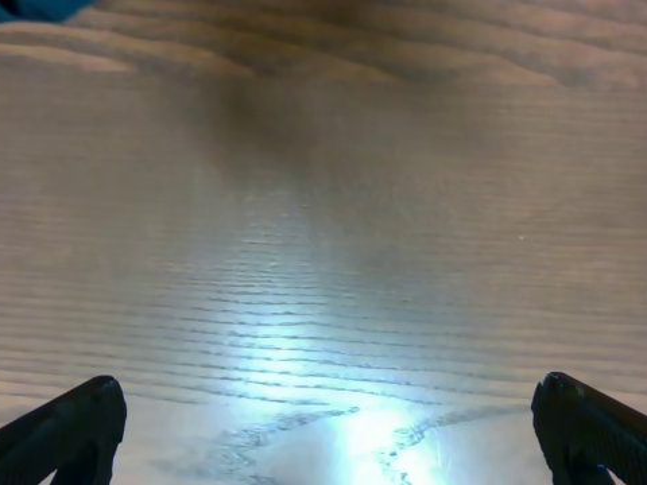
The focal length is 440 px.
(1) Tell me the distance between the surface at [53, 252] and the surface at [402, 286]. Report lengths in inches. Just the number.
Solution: 7.5
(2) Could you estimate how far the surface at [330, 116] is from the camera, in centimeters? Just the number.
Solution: 23.2
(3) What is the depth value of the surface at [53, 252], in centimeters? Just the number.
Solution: 23.6
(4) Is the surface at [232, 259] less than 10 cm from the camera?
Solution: no
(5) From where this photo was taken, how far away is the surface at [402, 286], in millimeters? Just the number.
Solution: 244
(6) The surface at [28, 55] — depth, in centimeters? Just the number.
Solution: 22.4
